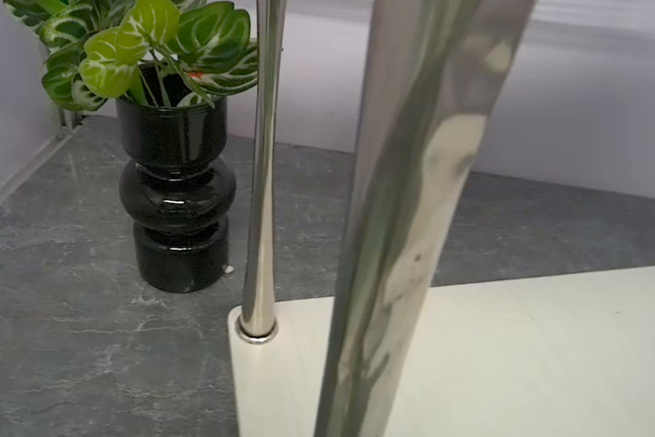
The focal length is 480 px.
distance from camera to the black pot seen at (174, 180) - 0.40 metres
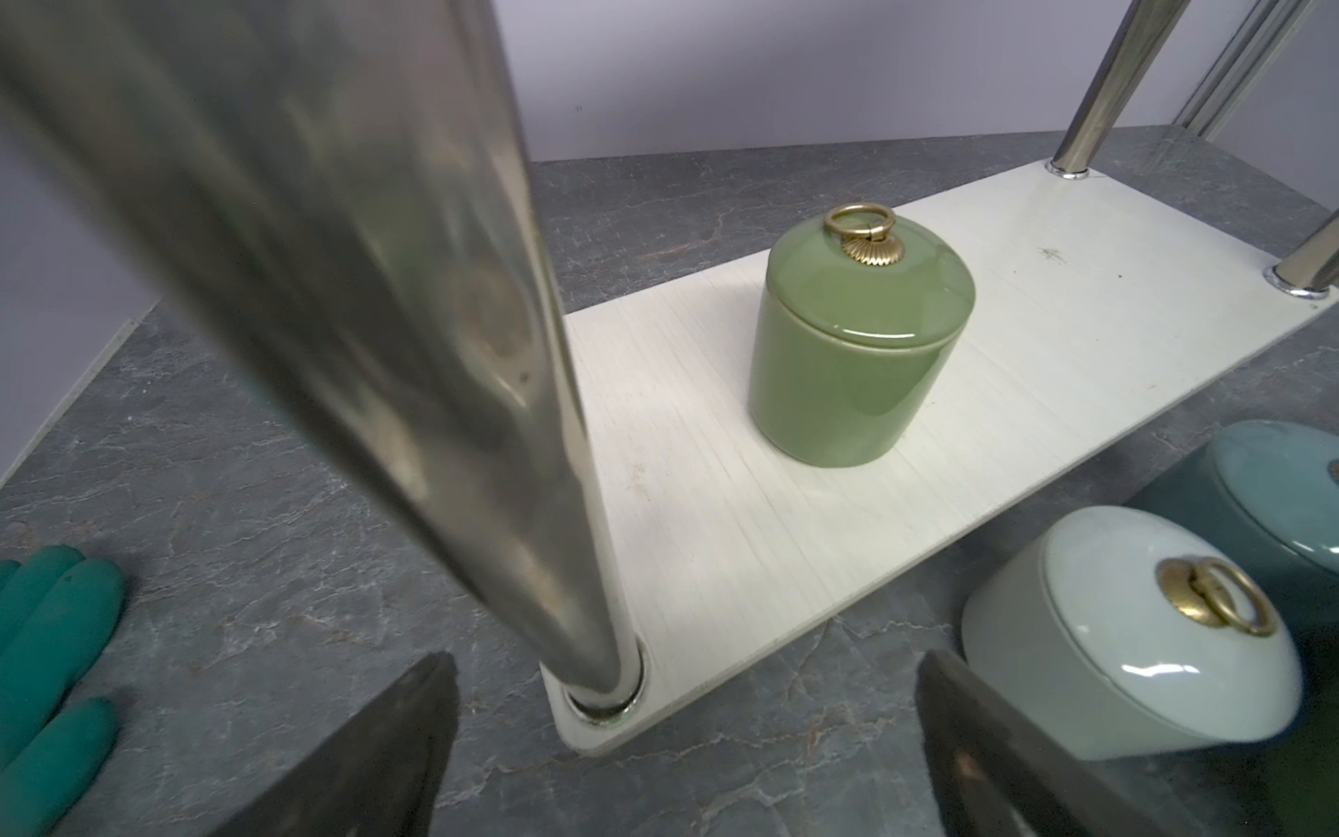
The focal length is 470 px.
distance from camera to the chrome leg seen at (1132, 68) - 0.30 metres
